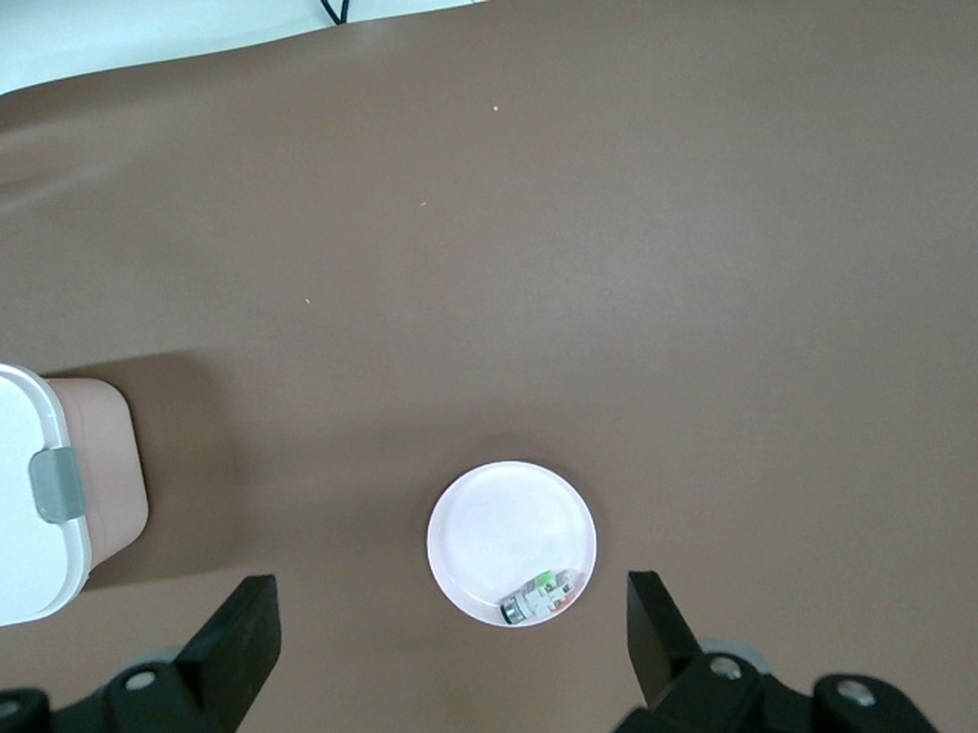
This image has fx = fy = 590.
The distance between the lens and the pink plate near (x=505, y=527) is 64.9 cm.
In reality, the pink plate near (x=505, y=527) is 18.4 cm wide.
